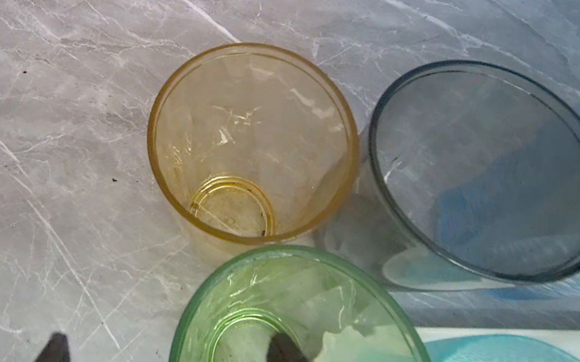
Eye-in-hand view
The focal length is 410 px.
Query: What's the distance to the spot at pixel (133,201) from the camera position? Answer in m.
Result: 0.284 metres.
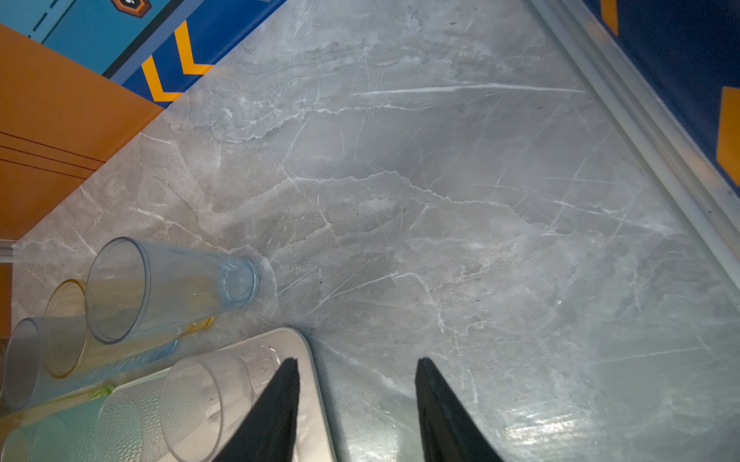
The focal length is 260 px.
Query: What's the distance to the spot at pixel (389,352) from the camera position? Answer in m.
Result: 0.264 metres.
